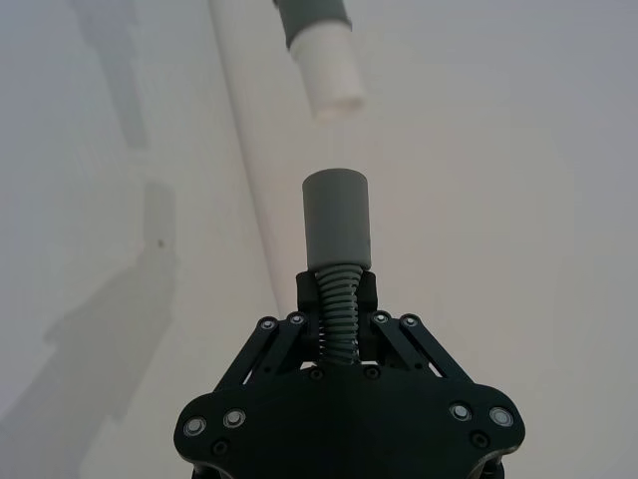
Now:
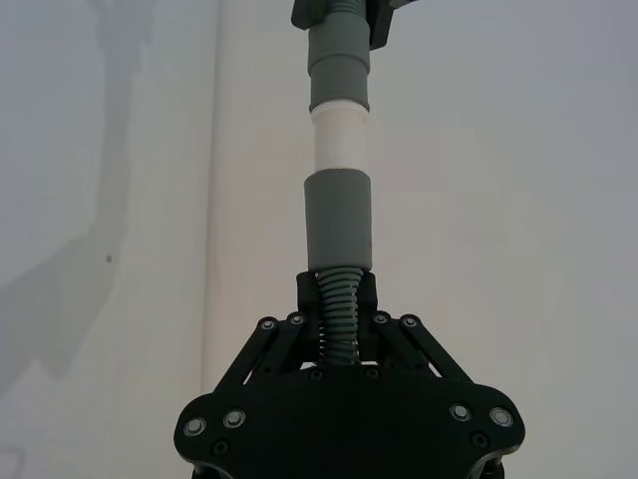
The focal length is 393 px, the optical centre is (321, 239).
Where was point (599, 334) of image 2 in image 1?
out of view
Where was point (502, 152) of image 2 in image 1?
[538, 15]
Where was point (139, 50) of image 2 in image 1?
[112, 27]
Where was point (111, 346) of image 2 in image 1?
[180, 327]
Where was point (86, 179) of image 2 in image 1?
[103, 175]
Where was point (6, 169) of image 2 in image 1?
[23, 187]
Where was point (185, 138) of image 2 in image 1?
[190, 106]
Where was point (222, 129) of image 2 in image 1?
[226, 86]
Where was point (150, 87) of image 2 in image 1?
[136, 63]
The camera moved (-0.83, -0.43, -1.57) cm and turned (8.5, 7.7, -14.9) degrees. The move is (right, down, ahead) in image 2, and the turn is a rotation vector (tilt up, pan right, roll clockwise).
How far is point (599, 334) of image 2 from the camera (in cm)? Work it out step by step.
Match in image 1: out of view, so can't triangulate
Depth by eye ~ 46.8 cm
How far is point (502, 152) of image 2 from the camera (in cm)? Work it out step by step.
Match in image 1: (538, 15)
Lens distortion: small
Corrected for the turn = (538, 15) rotated by (-8.5, -7.7, 14.9) degrees = (500, 146)
Parallax in y = 146 - 152 = -6 px, too small to triangulate
Depth by eye ~ 47.4 cm
